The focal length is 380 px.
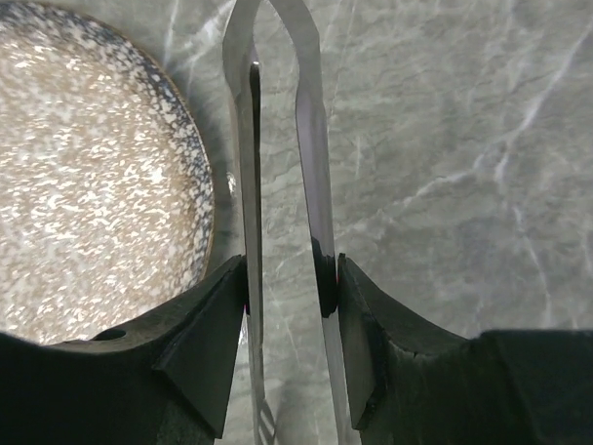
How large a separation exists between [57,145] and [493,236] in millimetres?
299

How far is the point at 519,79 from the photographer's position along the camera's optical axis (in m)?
0.249

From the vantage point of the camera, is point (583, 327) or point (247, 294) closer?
point (247, 294)

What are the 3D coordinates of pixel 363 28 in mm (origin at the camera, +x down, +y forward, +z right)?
(-130, 253, 45)

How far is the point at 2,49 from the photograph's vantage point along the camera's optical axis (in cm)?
25.5

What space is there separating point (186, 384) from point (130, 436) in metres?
0.018

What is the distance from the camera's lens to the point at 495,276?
254mm

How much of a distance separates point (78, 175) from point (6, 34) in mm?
102

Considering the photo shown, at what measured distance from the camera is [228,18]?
0.843 ft

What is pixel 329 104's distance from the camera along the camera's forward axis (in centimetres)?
25.7

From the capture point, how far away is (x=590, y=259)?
0.250 metres

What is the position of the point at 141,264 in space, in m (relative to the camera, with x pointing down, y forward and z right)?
(0.028, 0.257, -0.103)

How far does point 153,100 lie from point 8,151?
108 millimetres

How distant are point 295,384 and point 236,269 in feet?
0.538

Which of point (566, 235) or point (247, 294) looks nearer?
point (247, 294)

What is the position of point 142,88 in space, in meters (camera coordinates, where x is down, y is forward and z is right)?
(-0.087, 0.248, -0.100)

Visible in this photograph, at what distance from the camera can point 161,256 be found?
0.839 ft

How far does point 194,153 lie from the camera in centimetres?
24.2

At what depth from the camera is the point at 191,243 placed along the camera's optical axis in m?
0.249

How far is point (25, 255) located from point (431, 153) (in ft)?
0.927

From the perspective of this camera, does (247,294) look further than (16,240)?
No
